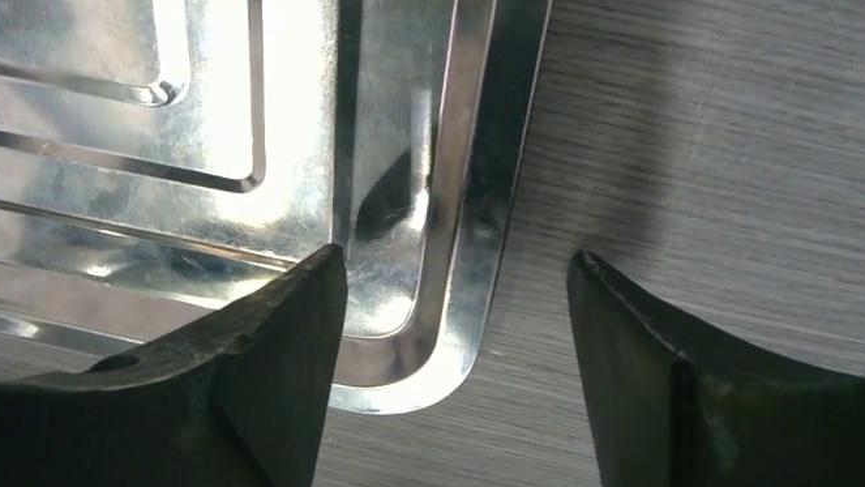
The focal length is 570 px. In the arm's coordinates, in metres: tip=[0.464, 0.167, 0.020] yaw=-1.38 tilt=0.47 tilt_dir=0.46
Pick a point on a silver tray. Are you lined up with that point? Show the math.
Silver tray: pixel (230, 48)
Going straight down, the gripper lands at: (455, 262)
Gap right in the image ≈ -0.054 m
Gap up in the image ≈ 0.054 m
Image right, in the arm's axes = (cos(yaw), sin(yaw)) = (cos(-1.38), sin(-1.38)) = (0.190, -0.982)
Image up, in the arm's axes = (-sin(yaw), cos(yaw)) = (0.982, 0.190)
Move = gap right × image right + gap up × image up = -0.054 × (0.190, -0.982) + 0.054 × (0.982, 0.190) = (0.043, 0.063) m
Target = tip + move = (0.464, 0.167) + (0.043, 0.063) = (0.507, 0.230) m
Distance to move = √(0.043² + 0.063²) = 0.076 m
Lined up (within 0.02 m)? 0.076 ≥ 0.02, so no
